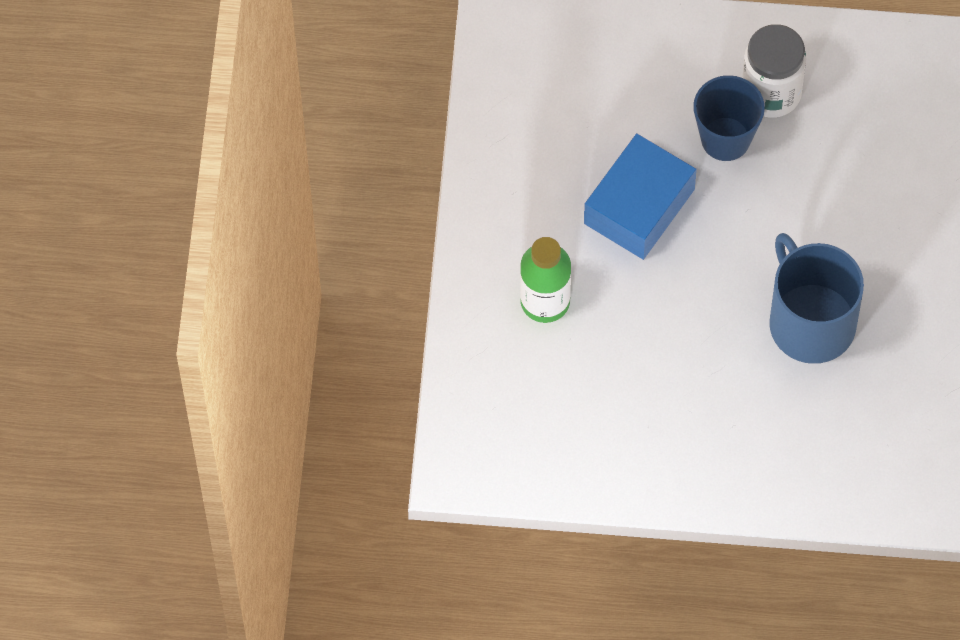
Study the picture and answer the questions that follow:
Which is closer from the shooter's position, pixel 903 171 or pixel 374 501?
pixel 903 171

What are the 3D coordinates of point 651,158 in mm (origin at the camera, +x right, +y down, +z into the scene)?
(180, -169, 4494)

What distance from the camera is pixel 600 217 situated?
4479 mm

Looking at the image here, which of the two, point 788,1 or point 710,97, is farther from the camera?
point 788,1

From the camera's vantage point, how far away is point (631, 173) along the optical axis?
448.7 cm

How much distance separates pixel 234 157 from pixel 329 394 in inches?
47.07

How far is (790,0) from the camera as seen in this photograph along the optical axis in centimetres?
563.7

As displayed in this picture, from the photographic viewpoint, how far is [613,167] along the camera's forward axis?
14.731ft

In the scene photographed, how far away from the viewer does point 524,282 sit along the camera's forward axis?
4.411 meters

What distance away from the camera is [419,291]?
5472mm

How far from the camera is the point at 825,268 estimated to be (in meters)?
4.444

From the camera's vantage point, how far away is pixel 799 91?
454.1cm

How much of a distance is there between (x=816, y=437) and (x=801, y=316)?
13.5 centimetres

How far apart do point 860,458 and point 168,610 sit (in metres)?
1.200

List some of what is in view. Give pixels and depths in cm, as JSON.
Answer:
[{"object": "box", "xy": [639, 196], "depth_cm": 447.6}, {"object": "bottle", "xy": [545, 281], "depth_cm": 439.0}]

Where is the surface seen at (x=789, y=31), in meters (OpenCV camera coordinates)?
(0.325, -0.303, 4.496)

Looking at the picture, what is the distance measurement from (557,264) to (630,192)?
0.475ft
